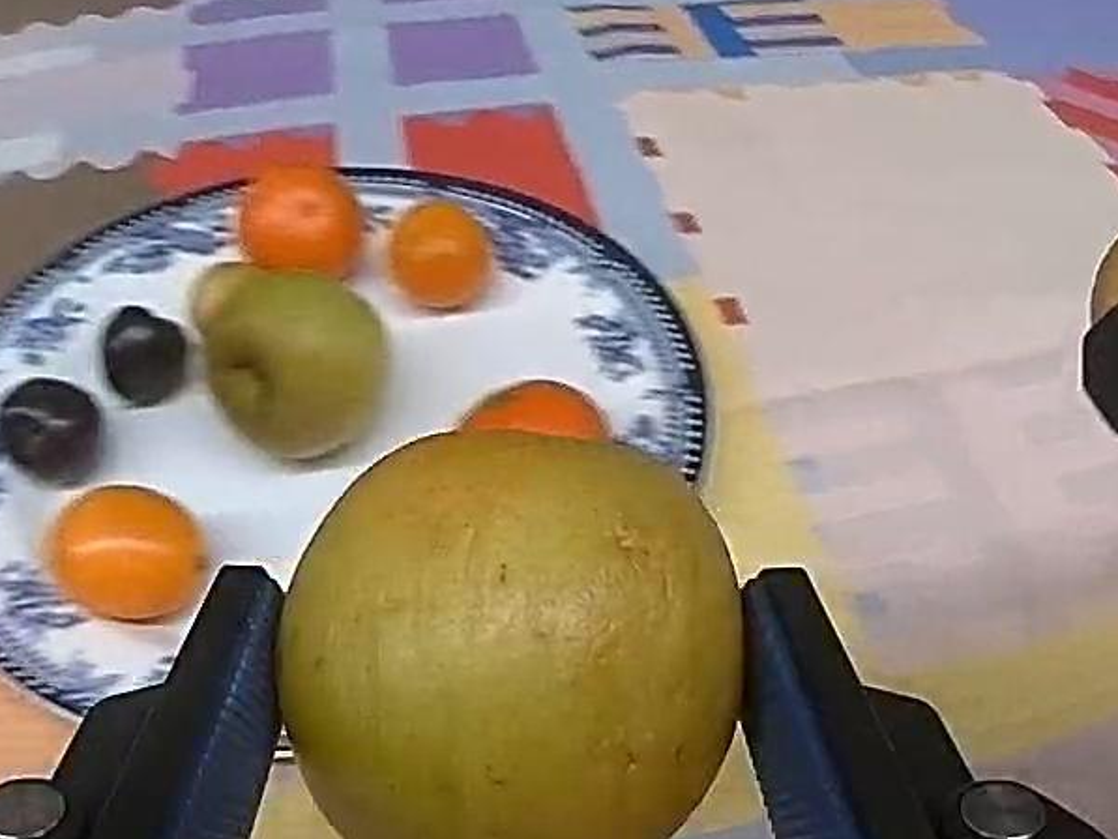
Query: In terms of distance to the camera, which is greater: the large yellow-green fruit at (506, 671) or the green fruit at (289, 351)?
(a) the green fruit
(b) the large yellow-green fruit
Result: (a)
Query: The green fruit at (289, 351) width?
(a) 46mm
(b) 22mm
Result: (a)
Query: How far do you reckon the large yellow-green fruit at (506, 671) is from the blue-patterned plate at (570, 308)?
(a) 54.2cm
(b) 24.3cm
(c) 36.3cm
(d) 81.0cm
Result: (b)
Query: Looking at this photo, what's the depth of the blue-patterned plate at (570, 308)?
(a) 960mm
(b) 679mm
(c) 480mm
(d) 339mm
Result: (d)
